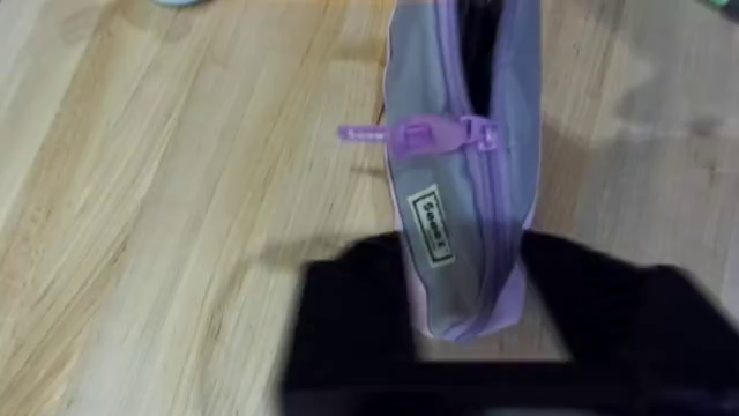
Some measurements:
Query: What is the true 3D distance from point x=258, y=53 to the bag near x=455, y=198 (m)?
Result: about 0.189 m
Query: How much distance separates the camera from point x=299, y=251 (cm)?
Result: about 27.2 cm
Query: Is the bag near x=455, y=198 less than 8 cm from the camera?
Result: no
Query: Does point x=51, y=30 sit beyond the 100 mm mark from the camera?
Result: yes
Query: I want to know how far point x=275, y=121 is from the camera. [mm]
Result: about 290 mm
